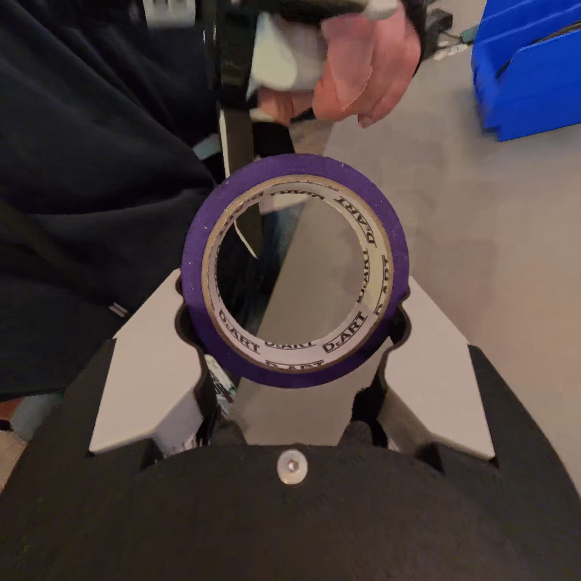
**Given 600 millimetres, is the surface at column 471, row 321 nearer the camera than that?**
Yes

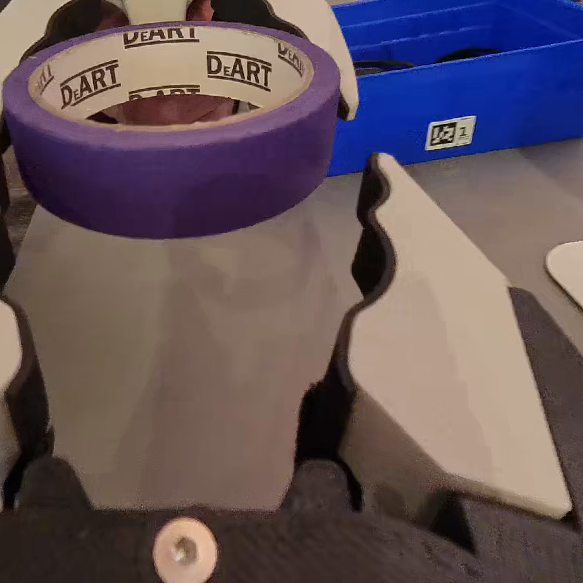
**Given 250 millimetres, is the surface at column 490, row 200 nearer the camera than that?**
No

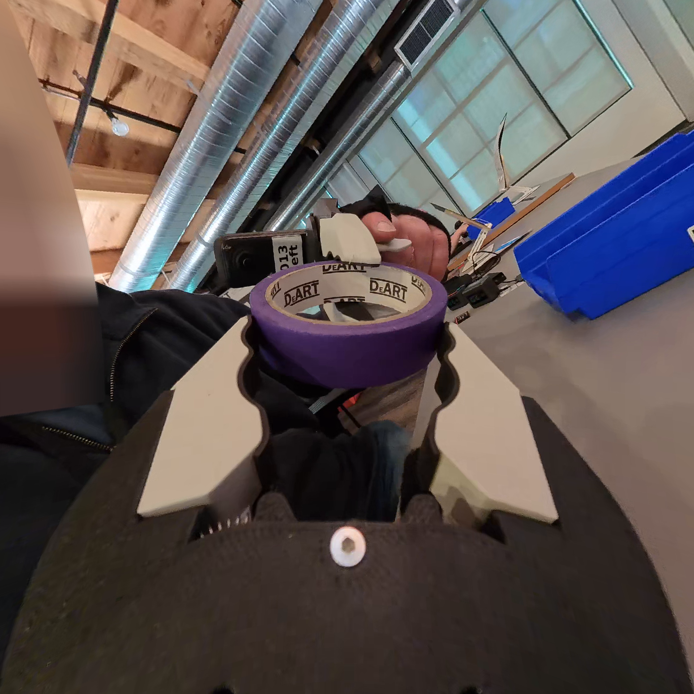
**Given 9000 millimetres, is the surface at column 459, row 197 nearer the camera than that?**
Yes

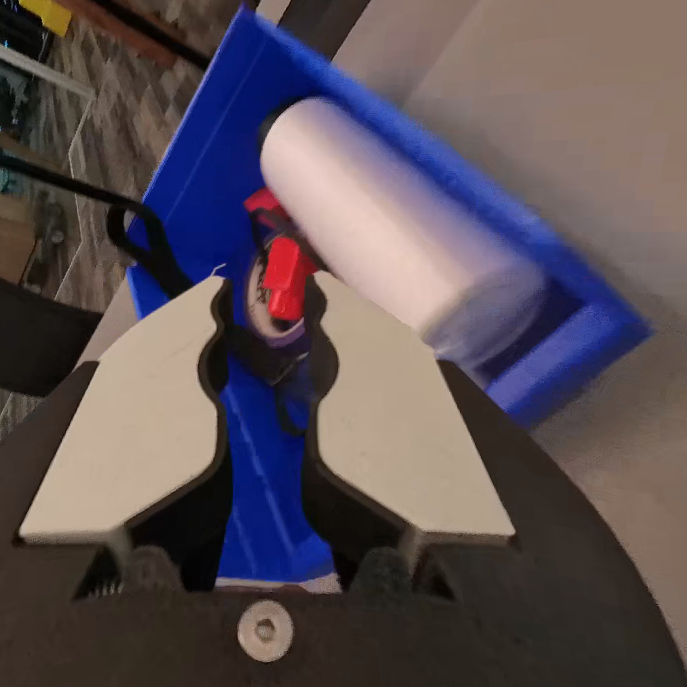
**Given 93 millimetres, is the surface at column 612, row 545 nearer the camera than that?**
Yes

